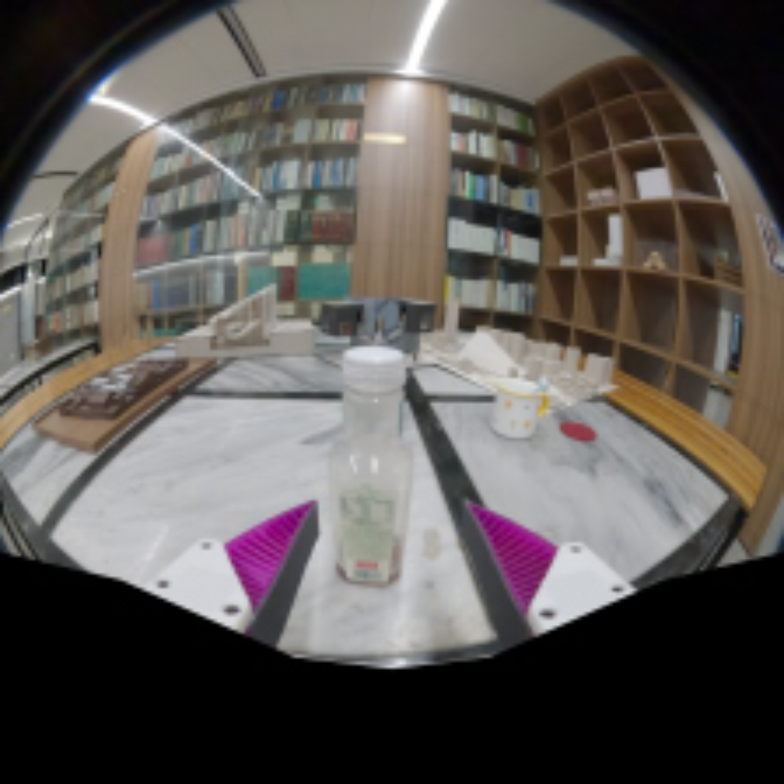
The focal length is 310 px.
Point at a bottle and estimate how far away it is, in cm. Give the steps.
Position in the image: (372, 463)
Edge pixels: (330, 465), (411, 465)
Size in pixels = 411 - 330 = 81 px
Physical size: about 5.6 cm
Depth = focal length * physical size / size in pixels = 310 * 5.6 / 81 = 21.4 cm
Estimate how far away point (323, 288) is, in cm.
236.0
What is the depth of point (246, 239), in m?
2.145
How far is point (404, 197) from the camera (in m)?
2.149
